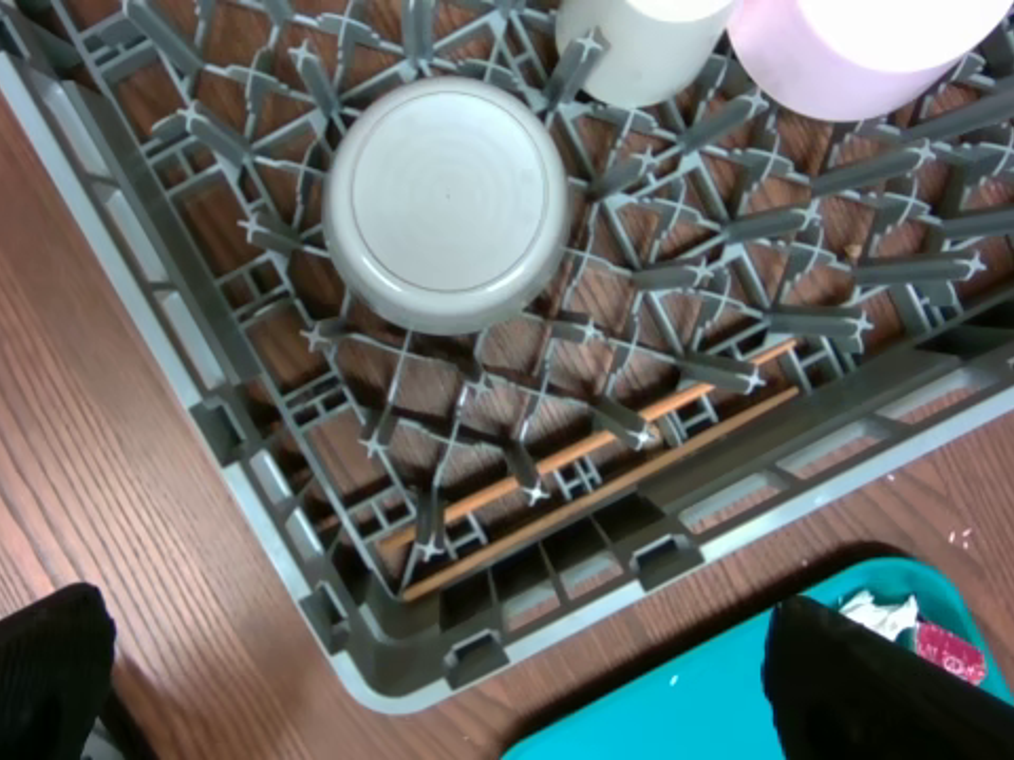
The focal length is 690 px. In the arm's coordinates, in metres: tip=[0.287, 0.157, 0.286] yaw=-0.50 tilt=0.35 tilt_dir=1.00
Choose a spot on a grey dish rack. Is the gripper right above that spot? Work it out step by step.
Grey dish rack: pixel (996, 345)
Spot straight below the gripper: (425, 390)
Gap right in the image ≈ 0.273 m
Gap up in the image ≈ 0.031 m
Image right, in the arm's axes = (cos(yaw), sin(yaw)) = (cos(-0.50), sin(-0.50)) = (0.878, -0.479)
Image up, in the arm's axes = (-sin(yaw), cos(yaw)) = (0.479, 0.878)
Move = gap right · image right + gap up · image up = 0.273 · (0.878, -0.479) + 0.031 · (0.479, 0.878) = (0.255, -0.104) m
Target = tip + move = (0.287, 0.157) + (0.255, -0.104) = (0.542, 0.053) m
Length of the move = √(0.255² + (-0.104)²) = 0.275 m
Lined up (within 0.02 m)? 0.275 ≥ 0.02, so no
